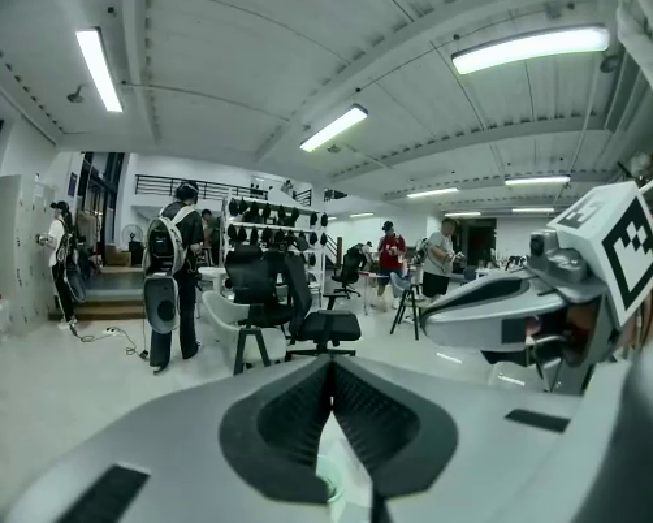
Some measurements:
Between the point at x=452, y=335 and the point at x=282, y=230, the one that lies farther from the camera is the point at x=282, y=230.
Between the point at x=493, y=223 and the point at x=307, y=130, the one that lies farther from the camera is the point at x=493, y=223.
The point at x=383, y=112 has a depth from the camera of 2.08 m.
The estimated distance from the point at x=493, y=223 to the point at x=307, y=130 is 5.02 m.
The point at x=479, y=128 lies at roughly 1.96 m from the camera.
The point at x=280, y=109 sits 2.12 m from the camera.
